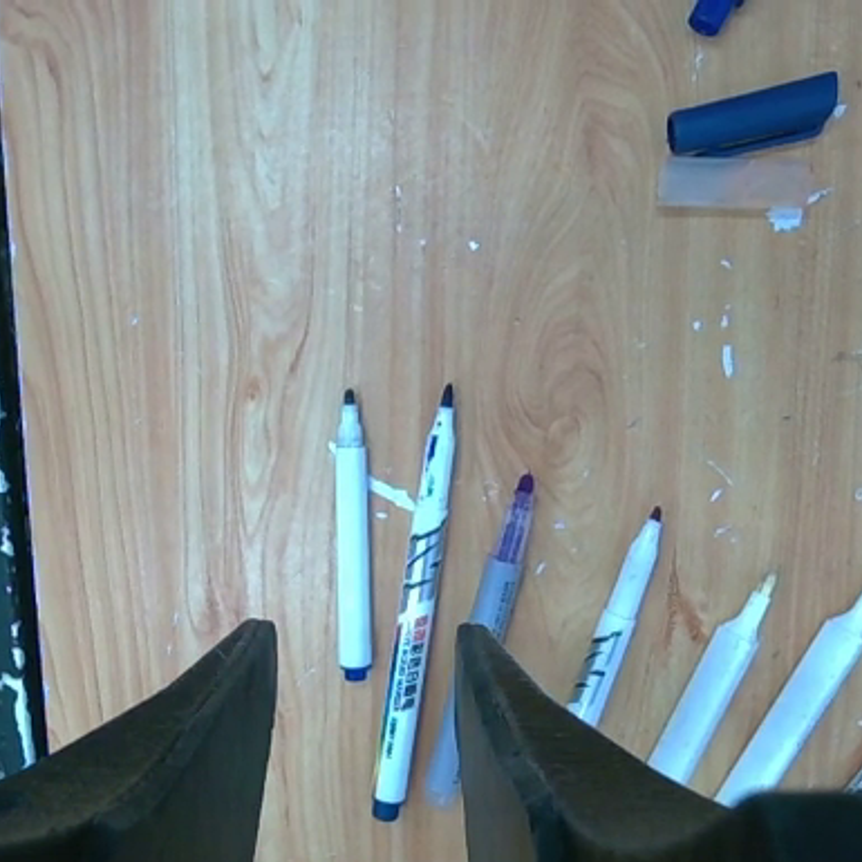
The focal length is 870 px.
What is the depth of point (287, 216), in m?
0.250
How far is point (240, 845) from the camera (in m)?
0.117
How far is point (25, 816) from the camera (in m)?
0.070
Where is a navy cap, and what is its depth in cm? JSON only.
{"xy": [789, 113], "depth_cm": 22.2}
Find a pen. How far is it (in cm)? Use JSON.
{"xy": [431, 516], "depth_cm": 25.2}
